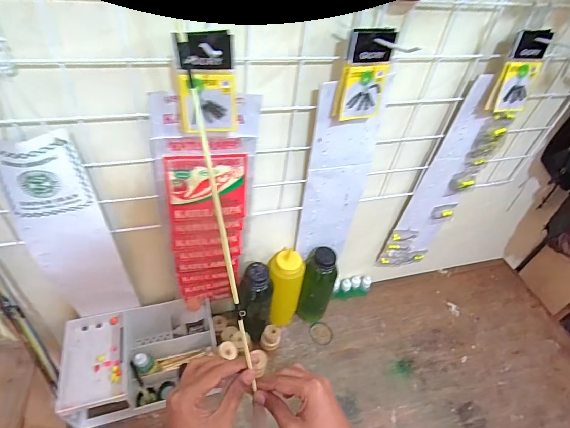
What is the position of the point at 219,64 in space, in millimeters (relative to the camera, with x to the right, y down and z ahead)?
(-59, -136, 326)

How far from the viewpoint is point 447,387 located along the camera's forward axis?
67.4 cm

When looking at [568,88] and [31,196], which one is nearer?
[31,196]

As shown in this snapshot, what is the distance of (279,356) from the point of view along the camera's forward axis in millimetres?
678

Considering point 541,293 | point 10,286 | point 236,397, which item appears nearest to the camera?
point 236,397

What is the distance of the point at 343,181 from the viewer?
1.745ft

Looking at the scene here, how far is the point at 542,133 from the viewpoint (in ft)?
1.987

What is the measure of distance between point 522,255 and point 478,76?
0.637 m

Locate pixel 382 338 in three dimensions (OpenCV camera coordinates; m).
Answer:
(0.199, 0.254, 0.733)

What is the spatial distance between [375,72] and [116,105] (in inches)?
10.99

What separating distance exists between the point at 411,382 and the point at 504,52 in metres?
0.567

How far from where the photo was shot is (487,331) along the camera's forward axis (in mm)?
771

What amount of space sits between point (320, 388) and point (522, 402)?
515 millimetres

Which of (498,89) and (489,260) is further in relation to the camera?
(489,260)

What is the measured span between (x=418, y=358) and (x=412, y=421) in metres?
0.120

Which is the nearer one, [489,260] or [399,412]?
[399,412]

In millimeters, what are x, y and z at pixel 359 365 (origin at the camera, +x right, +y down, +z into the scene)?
(143, 289, 687)

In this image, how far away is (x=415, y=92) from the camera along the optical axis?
1.550 ft

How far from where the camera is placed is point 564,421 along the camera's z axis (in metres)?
0.651

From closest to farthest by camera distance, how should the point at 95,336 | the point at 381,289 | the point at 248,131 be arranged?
1. the point at 248,131
2. the point at 95,336
3. the point at 381,289

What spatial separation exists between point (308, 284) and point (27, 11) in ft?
1.735

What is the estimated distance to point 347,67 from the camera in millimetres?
380

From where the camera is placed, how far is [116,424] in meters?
0.568
